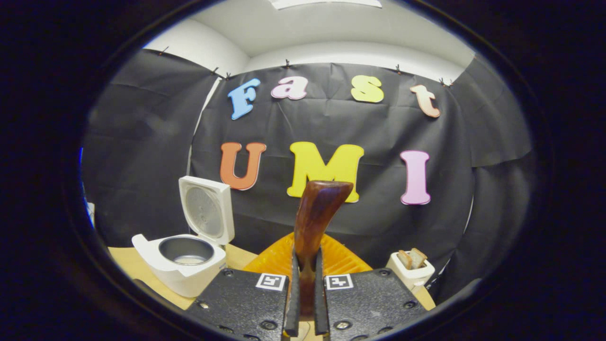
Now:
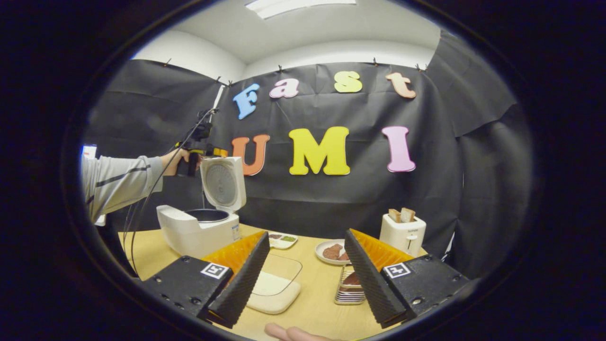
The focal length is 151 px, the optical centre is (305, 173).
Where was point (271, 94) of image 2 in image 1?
[273, 92]
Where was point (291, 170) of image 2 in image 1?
[290, 191]
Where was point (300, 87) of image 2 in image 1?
[309, 88]
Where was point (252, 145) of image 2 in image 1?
[245, 154]
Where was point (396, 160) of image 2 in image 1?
[412, 191]
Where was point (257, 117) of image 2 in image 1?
[254, 119]
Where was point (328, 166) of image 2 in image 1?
hidden
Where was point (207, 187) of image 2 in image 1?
[187, 211]
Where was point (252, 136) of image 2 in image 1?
[245, 143]
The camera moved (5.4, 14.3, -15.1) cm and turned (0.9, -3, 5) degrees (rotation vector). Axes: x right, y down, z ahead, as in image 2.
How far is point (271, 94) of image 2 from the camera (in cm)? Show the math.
In image 1: (273, 92)
Lens distortion: too large to triangulate
Depth ≈ 102.8 cm
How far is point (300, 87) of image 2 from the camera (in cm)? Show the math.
In image 1: (309, 88)
Lens distortion: too large to triangulate
Depth ≈ 96.6 cm
